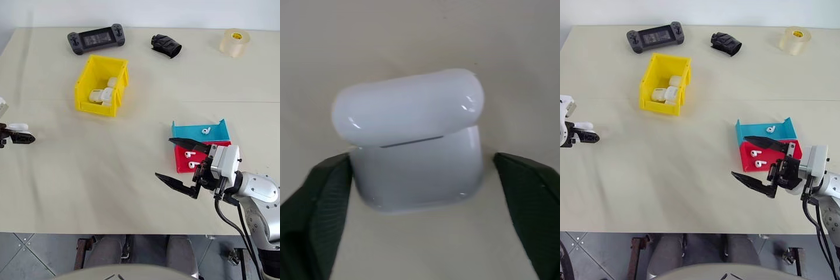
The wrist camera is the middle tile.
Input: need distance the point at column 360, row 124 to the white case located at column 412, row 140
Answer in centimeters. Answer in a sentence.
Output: The white case located at column 412, row 140 lies at a distance from the point at column 360, row 124 of about 1.8 centimeters.
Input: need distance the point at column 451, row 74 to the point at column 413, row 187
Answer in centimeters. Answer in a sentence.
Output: The point at column 413, row 187 lies at a distance from the point at column 451, row 74 of about 4.2 centimeters.
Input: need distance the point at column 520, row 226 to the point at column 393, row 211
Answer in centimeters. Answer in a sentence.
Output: The point at column 393, row 211 lies at a distance from the point at column 520, row 226 of about 4.6 centimeters.
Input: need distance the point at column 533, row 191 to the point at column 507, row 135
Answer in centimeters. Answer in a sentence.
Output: The point at column 507, row 135 lies at a distance from the point at column 533, row 191 of about 3.5 centimeters.
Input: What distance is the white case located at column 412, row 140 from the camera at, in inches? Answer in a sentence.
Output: Looking through the camera, the white case located at column 412, row 140 is about 3.1 inches away.
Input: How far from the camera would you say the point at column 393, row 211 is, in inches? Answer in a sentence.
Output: The depth of the point at column 393, row 211 is 3.5 inches.
